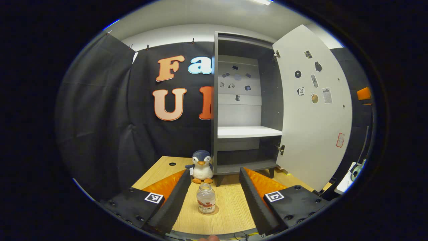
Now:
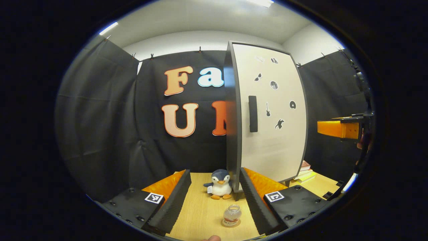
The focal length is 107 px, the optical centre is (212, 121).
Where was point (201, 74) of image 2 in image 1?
[192, 62]
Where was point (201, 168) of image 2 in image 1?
[187, 152]
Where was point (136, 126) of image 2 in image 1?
[128, 110]
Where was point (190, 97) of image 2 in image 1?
[180, 83]
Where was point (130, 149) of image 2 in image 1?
[121, 132]
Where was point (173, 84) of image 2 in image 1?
[165, 71]
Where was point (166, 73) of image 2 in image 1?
[159, 61]
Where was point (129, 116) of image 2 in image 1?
[122, 101]
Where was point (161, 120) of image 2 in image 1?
[151, 105]
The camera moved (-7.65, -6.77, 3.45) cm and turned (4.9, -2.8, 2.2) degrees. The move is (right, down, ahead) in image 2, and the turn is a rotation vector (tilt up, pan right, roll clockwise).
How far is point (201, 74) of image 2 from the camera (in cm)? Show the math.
Same point in image 1: (192, 62)
Lens distortion: too large to triangulate
Depth ≈ 94.5 cm
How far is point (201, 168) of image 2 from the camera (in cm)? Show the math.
Same point in image 1: (187, 152)
Lens distortion: too large to triangulate
Depth ≈ 92.7 cm
